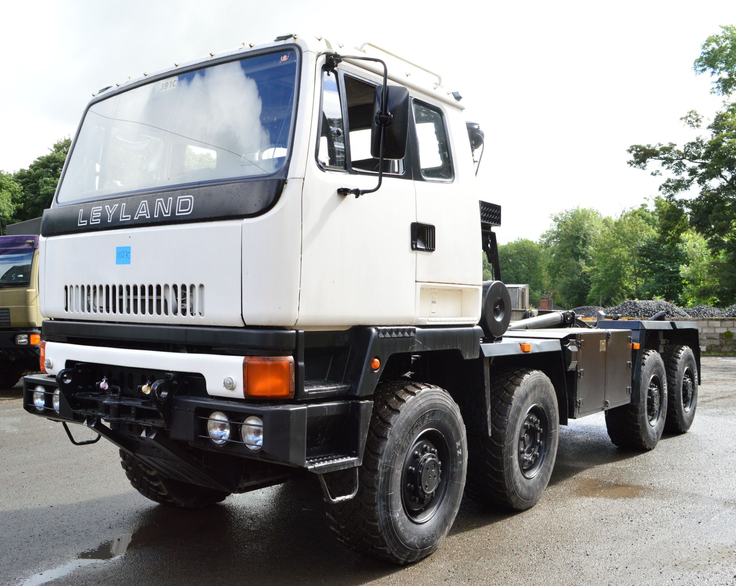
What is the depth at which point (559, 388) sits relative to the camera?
587 cm

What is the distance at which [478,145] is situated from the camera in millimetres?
5383

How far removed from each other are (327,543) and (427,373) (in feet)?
4.16

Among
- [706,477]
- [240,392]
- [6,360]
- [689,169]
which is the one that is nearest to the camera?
[240,392]

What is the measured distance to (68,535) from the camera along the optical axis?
464cm

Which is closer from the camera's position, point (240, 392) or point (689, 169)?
point (240, 392)

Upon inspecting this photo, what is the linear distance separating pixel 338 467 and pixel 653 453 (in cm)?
502

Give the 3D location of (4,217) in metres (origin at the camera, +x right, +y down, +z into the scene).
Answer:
(-19.71, -4.07, 38.19)

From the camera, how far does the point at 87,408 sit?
4.03 m

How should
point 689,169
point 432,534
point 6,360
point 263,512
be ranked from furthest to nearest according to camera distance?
point 689,169
point 6,360
point 263,512
point 432,534

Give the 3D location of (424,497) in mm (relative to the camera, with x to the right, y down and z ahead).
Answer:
(331, 1197, 4121)

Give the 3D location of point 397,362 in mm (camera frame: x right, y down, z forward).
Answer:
(185, 438, 4453)

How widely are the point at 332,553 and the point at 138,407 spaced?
1509mm

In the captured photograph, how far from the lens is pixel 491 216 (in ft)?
18.1

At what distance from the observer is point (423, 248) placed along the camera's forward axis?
4.27 metres

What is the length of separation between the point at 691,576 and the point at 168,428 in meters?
2.97

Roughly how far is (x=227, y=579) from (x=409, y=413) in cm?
135

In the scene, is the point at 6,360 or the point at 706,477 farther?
the point at 6,360

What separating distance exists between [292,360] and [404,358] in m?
1.21

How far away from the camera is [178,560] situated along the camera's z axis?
13.6ft

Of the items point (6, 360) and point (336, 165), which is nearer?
point (336, 165)

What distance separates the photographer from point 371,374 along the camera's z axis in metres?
3.80

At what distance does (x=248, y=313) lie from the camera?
3443 mm
